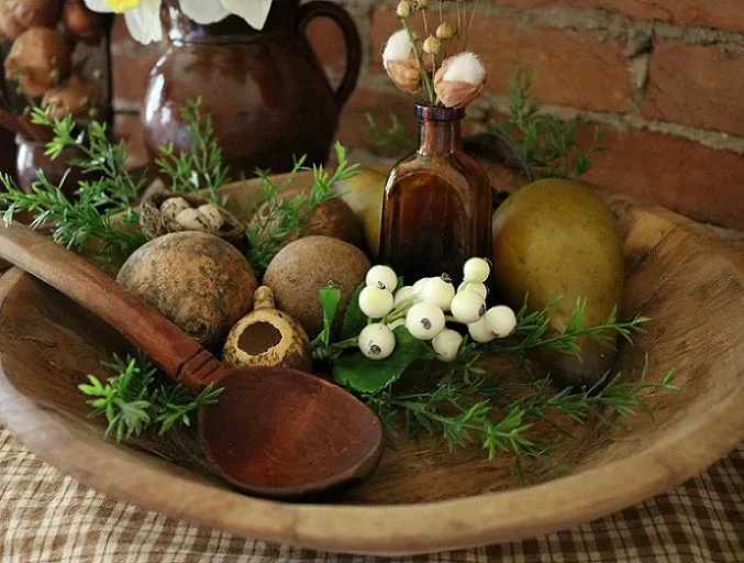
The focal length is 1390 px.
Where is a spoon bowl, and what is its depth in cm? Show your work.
Location: (287, 433)
Endpoints: (199, 418), (381, 449)
Size in pixels = sqrt((381 - 199)^2 + (449 - 418)^2) = 185 px
Physical size: about 8.8 cm
Distance from the camera = focal length * physical size / size in pixels = 1390 * 8.8 / 185 = 66.1 cm
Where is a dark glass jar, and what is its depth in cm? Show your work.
Location: (435, 203)
Endpoints: (429, 276), (446, 109)
Size in pixels = sqrt((446 - 429)^2 + (276 - 109)^2) = 168 px
Physical size: about 9.2 cm
Distance from the camera = focal length * physical size / size in pixels = 1390 * 9.2 / 168 = 76.1 cm
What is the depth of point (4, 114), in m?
0.907
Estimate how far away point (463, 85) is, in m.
0.705
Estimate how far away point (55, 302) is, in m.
0.732
